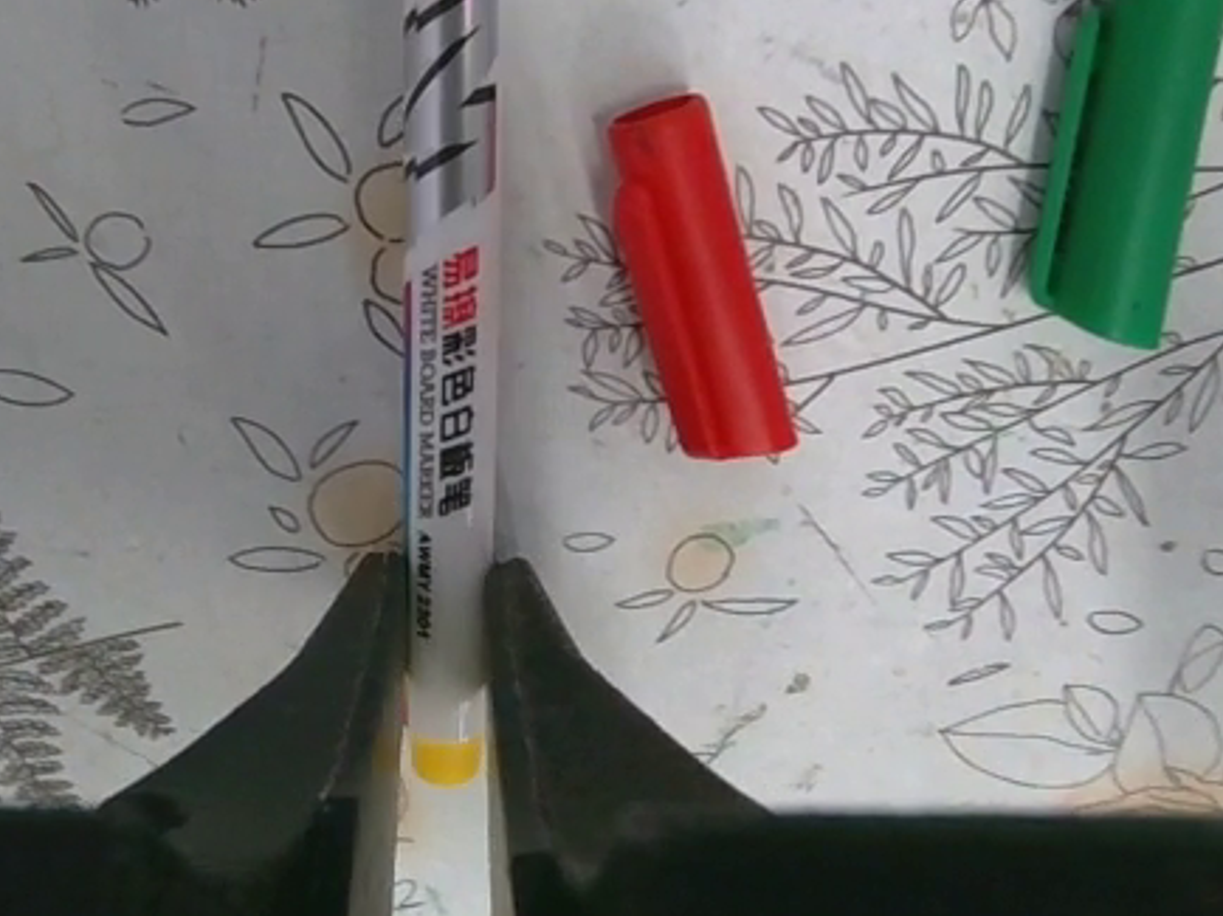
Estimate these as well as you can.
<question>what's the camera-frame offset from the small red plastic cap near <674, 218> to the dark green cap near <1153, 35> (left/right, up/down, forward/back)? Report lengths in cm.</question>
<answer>right: 5.0, up: 1.9, back: 0.2</answer>
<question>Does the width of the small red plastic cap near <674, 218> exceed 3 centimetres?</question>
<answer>nope</answer>
